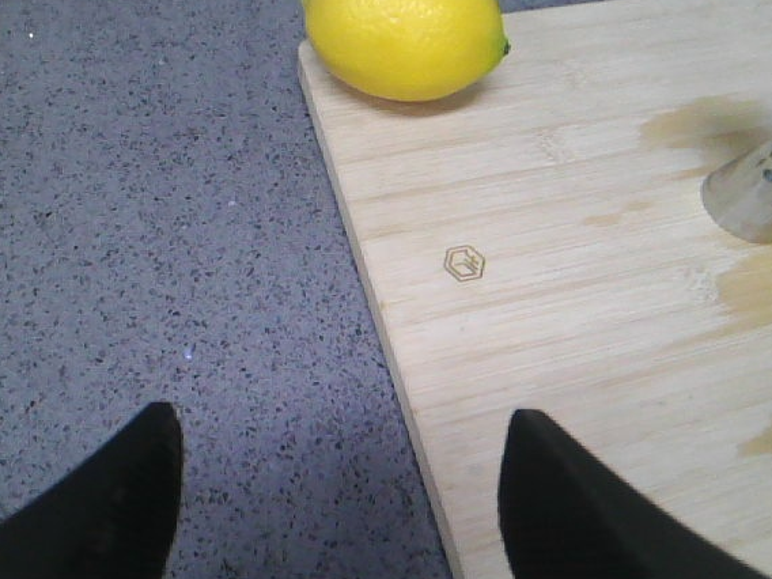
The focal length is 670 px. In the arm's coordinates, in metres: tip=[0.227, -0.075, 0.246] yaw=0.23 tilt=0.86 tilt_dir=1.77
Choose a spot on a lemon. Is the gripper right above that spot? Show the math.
Lemon: pixel (405, 31)
Going straight down, the gripper lands at: (315, 542)
Offset right in the picture ≈ 0.025 m
Offset up in the picture ≈ 0.181 m
Picture right, in the arm's axes = (cos(yaw), sin(yaw)) = (cos(0.23), sin(0.23)) = (0.974, 0.228)
Picture up, in the arm's axes = (-sin(yaw), cos(yaw)) = (-0.228, 0.974)
Move = offset right * picture right + offset up * picture up = 0.025 * (0.974, 0.228) + 0.181 * (-0.228, 0.974) = (-0.017, 0.182) m
Target = tip + move = (0.227, -0.075) + (-0.017, 0.182) = (0.210, 0.107) m
Distance to move = sqrt((-0.017)^2 + 0.182^2) = 0.183 m
Lined up (within 0.02 m)? 0.183 >= 0.02, so no
